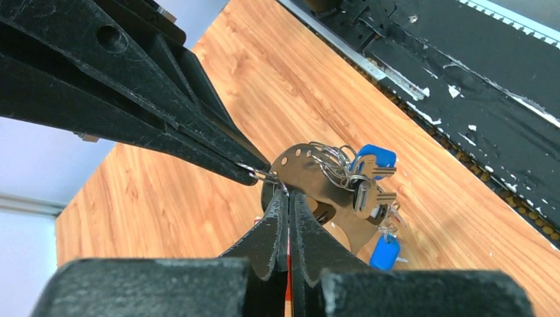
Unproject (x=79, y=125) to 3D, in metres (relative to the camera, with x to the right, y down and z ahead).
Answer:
(-0.072, -0.012, 0.122)

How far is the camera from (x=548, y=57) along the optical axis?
0.919 ft

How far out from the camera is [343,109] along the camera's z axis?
1.307 ft

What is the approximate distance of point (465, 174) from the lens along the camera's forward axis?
29.6 centimetres

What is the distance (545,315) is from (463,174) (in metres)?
0.123

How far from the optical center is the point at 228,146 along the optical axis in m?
0.143

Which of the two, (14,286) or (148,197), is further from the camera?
(14,286)

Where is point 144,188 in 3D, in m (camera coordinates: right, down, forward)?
(-0.247, 0.055, 0.611)

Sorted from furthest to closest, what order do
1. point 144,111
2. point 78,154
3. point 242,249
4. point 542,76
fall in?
point 78,154 > point 542,76 > point 144,111 > point 242,249

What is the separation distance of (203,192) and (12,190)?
0.560 metres

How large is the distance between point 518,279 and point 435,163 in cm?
11.7

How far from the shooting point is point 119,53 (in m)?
0.117

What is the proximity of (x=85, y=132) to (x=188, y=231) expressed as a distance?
401 millimetres

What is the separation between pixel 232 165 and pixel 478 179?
24.6 cm

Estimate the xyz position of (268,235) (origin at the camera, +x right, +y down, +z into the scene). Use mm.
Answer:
(-3, 22, 95)

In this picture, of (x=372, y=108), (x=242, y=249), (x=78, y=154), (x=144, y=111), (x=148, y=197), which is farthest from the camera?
(x=78, y=154)

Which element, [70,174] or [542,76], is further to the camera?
[70,174]

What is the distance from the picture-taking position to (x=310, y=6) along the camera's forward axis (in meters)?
0.450

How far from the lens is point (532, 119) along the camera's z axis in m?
0.276

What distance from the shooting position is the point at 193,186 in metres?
0.526

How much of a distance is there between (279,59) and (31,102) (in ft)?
1.361

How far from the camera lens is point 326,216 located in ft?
0.611

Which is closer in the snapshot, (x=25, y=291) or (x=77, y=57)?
(x=77, y=57)
